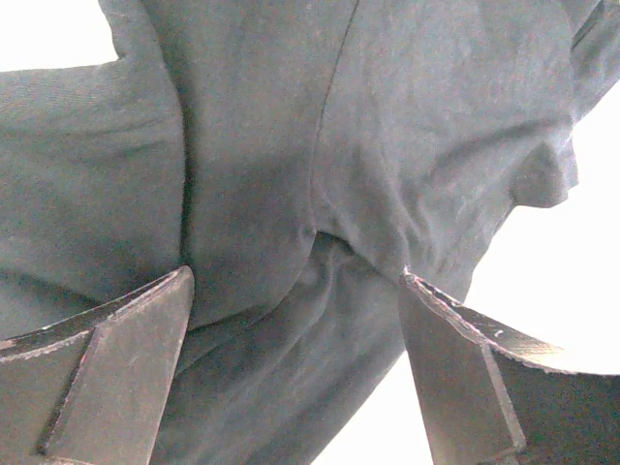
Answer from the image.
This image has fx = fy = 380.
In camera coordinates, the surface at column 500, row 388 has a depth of 2.7 in.
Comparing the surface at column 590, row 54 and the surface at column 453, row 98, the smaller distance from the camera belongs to the surface at column 453, row 98.
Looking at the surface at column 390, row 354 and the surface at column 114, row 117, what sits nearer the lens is the surface at column 114, row 117.
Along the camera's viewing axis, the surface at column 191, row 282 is 5.8 in out.
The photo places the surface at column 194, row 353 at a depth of 6.1 in.
